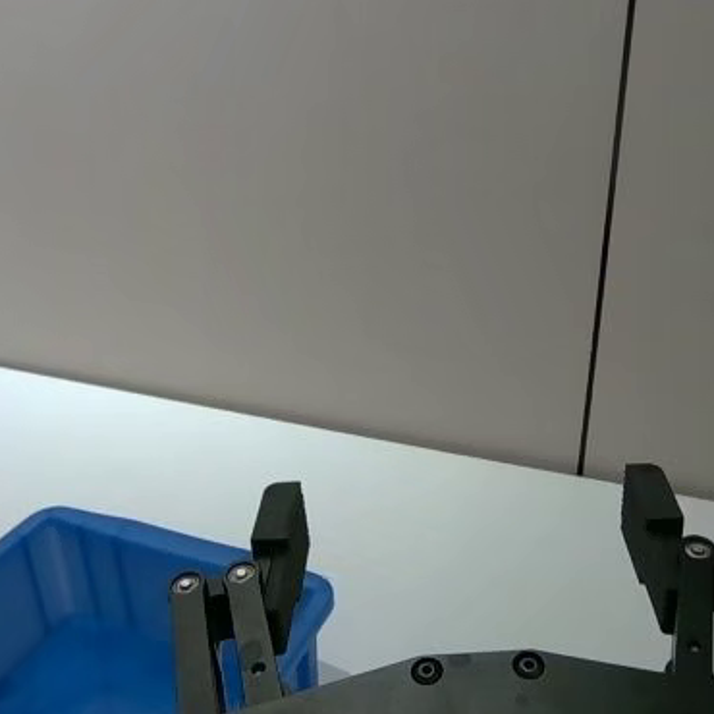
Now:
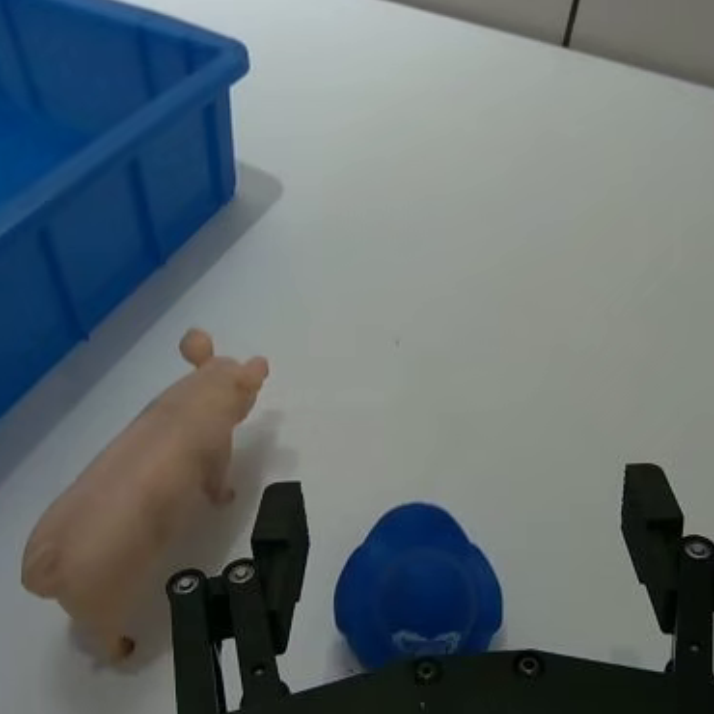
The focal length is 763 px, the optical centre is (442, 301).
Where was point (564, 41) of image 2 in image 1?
[579, 469]
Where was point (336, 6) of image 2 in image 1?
[377, 459]
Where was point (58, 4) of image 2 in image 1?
[165, 552]
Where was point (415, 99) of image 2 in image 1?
[462, 557]
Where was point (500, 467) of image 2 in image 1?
out of view
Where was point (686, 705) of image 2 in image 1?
on the gripper
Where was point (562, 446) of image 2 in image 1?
out of view
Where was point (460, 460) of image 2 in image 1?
out of view
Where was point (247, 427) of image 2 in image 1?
out of view
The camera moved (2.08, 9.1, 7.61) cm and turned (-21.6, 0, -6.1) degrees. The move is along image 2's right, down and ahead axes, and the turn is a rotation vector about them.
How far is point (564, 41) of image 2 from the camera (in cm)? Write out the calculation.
Match in image 1: (579, 469)
Lens distortion: small
With the camera's turn undone = (579, 469) rotated by (21.6, 0, 6.1) degrees = (574, 192)
Disparity in y = 192 - 41 = 151 px
Pixels from centre = 192 - 301 = -109 px
Depth = (focal length · move down - pixels from centre · move ahead) / disparity = (763 · 9.1 - (-109) · 7.61) / 151 = (6943.3 - (-829.49)) / 151 = 7772.79 / 151 = 51.5 cm
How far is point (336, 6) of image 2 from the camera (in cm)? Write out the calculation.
Match in image 1: (377, 459)
Lens distortion: small
With the camera's turn undone = (377, 459) rotated by (21.6, 0, 6.1) degrees = (376, 161)
Disparity in y = 161 - 6 = 155 px
Pixels from centre = 161 - 301 = -140 px
Depth = (focal length · move down - pixels from centre · move ahead) / disparity = (763 · 9.1 - (-140) · 7.61) / 155 = (6943.3 - (-1065.4)) / 155 = 8008.7 / 155 = 51.7 cm
